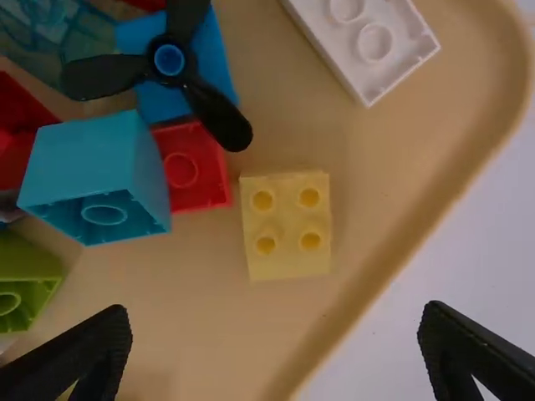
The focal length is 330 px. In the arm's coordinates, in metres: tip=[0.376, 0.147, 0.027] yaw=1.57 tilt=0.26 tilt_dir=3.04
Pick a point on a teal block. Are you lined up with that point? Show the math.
Teal block: at (96, 175)
Going straight down, the gripper lands at: (273, 273)
Offset right in the picture ≈ -0.052 m
Offset up in the picture ≈ 0.043 m
Picture right, in the arm's axes = (cos(yaw), sin(yaw)) = (cos(1.57), sin(1.57)) = (0.001, 1.000)
Picture up, in the arm's axes = (-sin(yaw), cos(yaw)) = (-1.000, 0.001)
Move = offset right × picture right + offset up × picture up = -0.052 × (0.001, 1.000) + 0.043 × (-1.000, 0.001) = (-0.043, -0.052) m
Target = tip + move = (0.376, 0.147) + (-0.043, -0.052) = (0.333, 0.095) m
Length of the move = √((-0.043)² + (-0.052)²) = 0.067 m
Lined up (within 0.02 m)? 0.067 ≥ 0.02, so no
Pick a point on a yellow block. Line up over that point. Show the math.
Yellow block: at (287, 225)
Going straight down, the gripper lands at: (273, 273)
Offset right in the picture ≈ 0.005 m
Offset up in the picture ≈ 0.021 m
Picture right, in the arm's axes = (cos(yaw), sin(yaw)) = (cos(1.57), sin(1.57)) = (0.001, 1.000)
Picture up, in the arm's axes = (-sin(yaw), cos(yaw)) = (-1.000, 0.001)
Move = offset right × picture right + offset up × picture up = 0.005 × (0.001, 1.000) + 0.021 × (-1.000, 0.001) = (-0.021, 0.005) m
Target = tip + move = (0.376, 0.147) + (-0.021, 0.005) = (0.355, 0.152) m
Length of the move = √((-0.021)² + 0.005²) = 0.022 m
Lined up already (within 0.02 m)? 0.022 ≥ 0.02, so no
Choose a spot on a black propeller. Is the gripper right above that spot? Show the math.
Black propeller: at (205, 101)
Going straight down, the gripper lands at: (273, 273)
Offset right in the picture ≈ -0.022 m
Offset up in the picture ≈ 0.065 m
Picture right, in the arm's axes = (cos(yaw), sin(yaw)) = (cos(1.57), sin(1.57)) = (0.001, 1.000)
Picture up, in the arm's axes = (-sin(yaw), cos(yaw)) = (-1.000, 0.001)
Move = offset right × picture right + offset up × picture up = -0.022 × (0.001, 1.000) + 0.065 × (-1.000, 0.001) = (-0.065, -0.022) m
Target = tip + move = (0.376, 0.147) + (-0.065, -0.022) = (0.311, 0.125) m
Length of the move = √((-0.065)² + (-0.022)²) = 0.069 m
Lined up (within 0.02 m)? 0.069 ≥ 0.02, so no
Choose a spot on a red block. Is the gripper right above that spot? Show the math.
Red block: at (190, 164)
Going straight down, the gripper lands at: (273, 273)
Offset right in the picture ≈ -0.031 m
Offset up in the picture ≈ 0.043 m
Picture right, in the arm's axes = (cos(yaw), sin(yaw)) = (cos(1.57), sin(1.57)) = (0.001, 1.000)
Picture up, in the arm's axes = (-sin(yaw), cos(yaw)) = (-1.000, 0.001)
Move = offset right × picture right + offset up × picture up = -0.031 × (0.001, 1.000) + 0.043 × (-1.000, 0.001) = (-0.043, -0.031) m
Target = tip + move = (0.376, 0.147) + (-0.043, -0.031) = (0.333, 0.116) m
Length of the move = √((-0.043)² + (-0.031)²) = 0.053 m
Lined up (within 0.02 m)? 0.053 ≥ 0.02, so no
